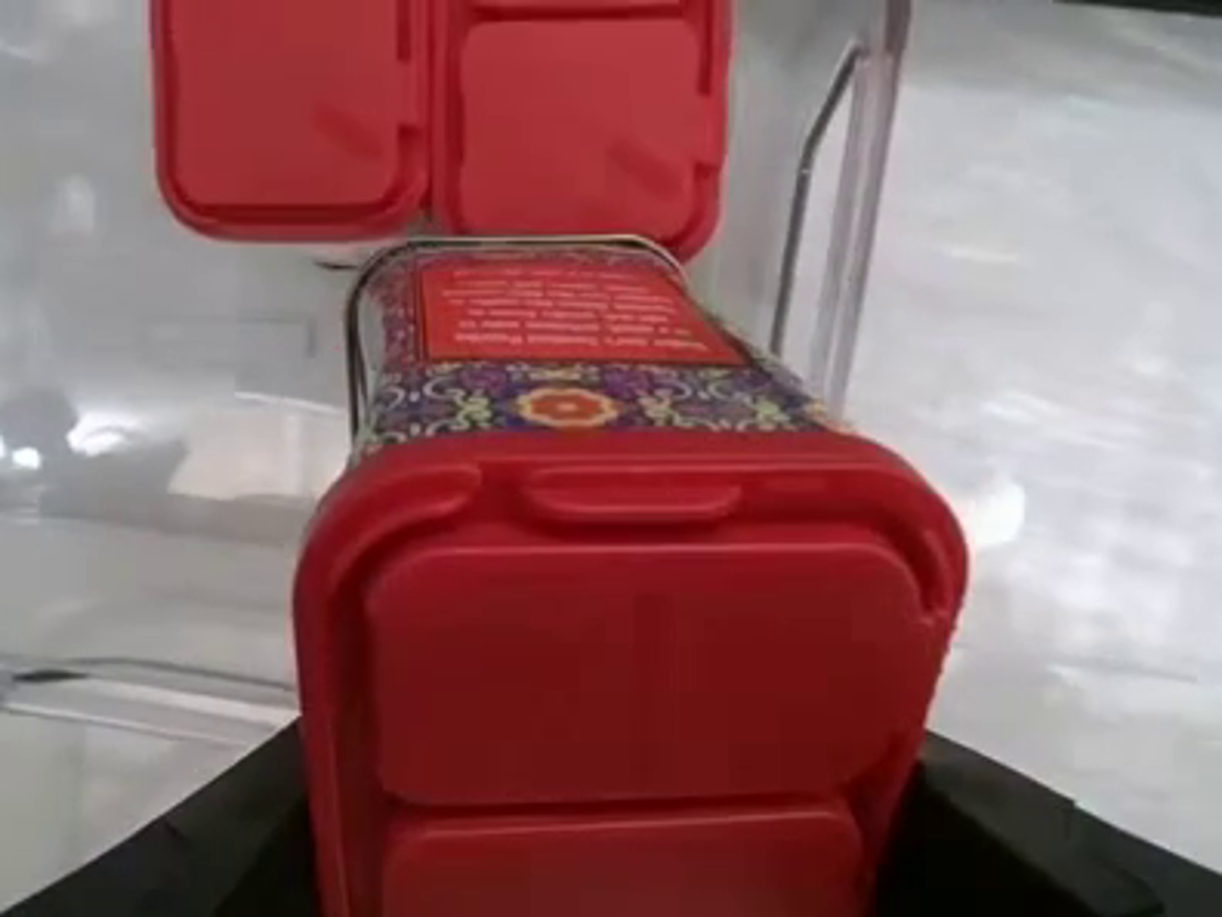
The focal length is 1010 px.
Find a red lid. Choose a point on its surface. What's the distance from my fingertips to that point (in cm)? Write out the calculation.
Where the fingertips would meet: at (589, 729), depth: about 10.9 cm
Red lid: at (291, 75), depth: about 16.7 cm
Forward = object depth - fingertip depth = 16.7 - 10.9 = 5.8 cm
Right of the fingertips: about -4.4 cm
Down from the fingertips: about -9.9 cm
Straight-line distance = sqrt(forward^2 + right^2 + down^2) = sqrt(5.8^2 + (-4.4)^2 + (-9.9)^2) = 12.3 cm
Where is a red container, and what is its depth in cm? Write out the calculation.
Position in the image: (637, 572)
Edge pixels: (300, 674), (936, 674)
Apparent span = 936 - 300 = 636 px
Real span: about 4.5 cm
Distance = focal length * real span / apparent span = 1010 * 4.5 / 636 = 7.1 cm
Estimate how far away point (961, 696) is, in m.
0.264
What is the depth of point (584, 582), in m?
0.066
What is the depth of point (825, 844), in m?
0.077
